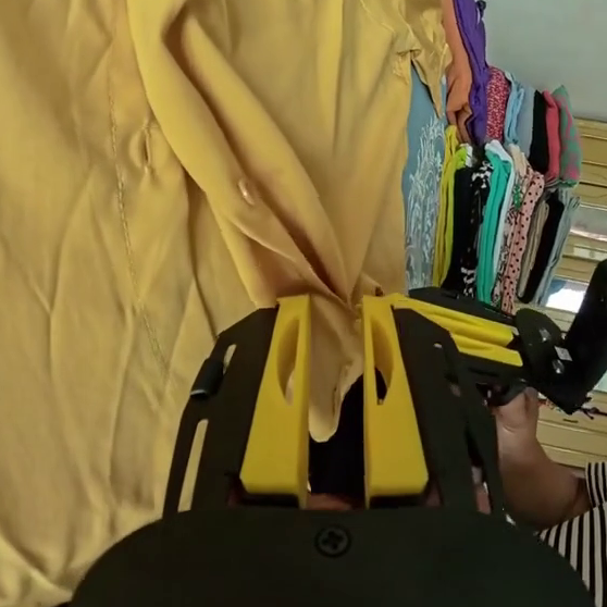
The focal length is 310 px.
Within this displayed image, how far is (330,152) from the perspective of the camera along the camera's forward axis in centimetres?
19.7

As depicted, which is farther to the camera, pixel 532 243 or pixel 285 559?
pixel 532 243

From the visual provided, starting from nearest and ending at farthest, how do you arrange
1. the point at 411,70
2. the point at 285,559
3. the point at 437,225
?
the point at 285,559
the point at 411,70
the point at 437,225

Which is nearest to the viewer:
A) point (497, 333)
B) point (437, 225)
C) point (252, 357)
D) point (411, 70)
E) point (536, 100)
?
point (252, 357)

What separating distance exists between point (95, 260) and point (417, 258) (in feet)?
1.42

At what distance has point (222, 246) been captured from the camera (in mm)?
143

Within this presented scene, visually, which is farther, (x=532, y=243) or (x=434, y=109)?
(x=532, y=243)

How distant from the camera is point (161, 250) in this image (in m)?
0.12

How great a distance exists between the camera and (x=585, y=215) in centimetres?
98.2

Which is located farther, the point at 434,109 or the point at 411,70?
the point at 434,109

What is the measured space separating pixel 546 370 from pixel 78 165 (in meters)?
0.25

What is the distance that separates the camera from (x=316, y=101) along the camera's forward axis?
0.18 m

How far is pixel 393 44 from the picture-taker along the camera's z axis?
9.79 inches

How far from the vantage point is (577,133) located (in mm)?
699

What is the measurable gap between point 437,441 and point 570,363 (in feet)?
0.57

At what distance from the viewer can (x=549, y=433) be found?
1.15 m

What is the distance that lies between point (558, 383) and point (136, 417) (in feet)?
0.77

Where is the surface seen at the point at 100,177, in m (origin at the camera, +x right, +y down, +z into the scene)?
(-0.072, -0.044, 0.090)

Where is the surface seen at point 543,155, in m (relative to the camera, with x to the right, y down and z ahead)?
(0.801, -0.516, 0.766)

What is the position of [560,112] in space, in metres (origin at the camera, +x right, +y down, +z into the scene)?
(0.890, -0.692, 0.711)

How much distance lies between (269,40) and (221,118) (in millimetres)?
77

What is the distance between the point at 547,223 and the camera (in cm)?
76.6
